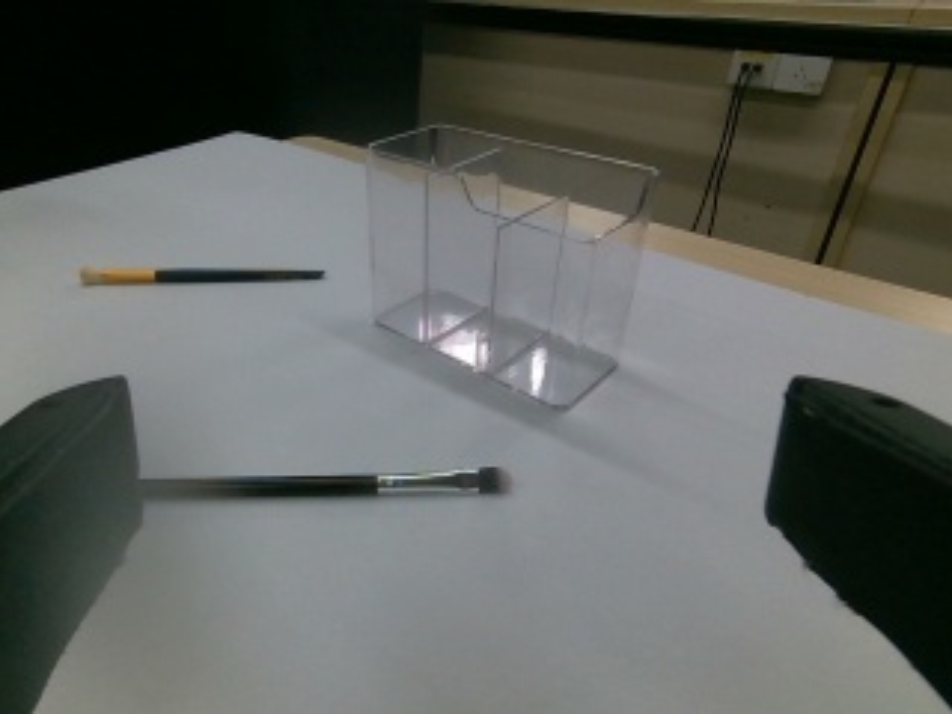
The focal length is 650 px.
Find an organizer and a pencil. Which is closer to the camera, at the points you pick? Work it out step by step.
Organizer: pixel (551, 200), depth ≈ 31.5 cm
Pencil: pixel (96, 275), depth ≈ 41.4 cm
Compare the depths: 31.5 < 41.4
Closer to the camera: organizer
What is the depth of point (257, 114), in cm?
118.4
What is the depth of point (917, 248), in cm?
124.8
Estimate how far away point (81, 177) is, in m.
0.605
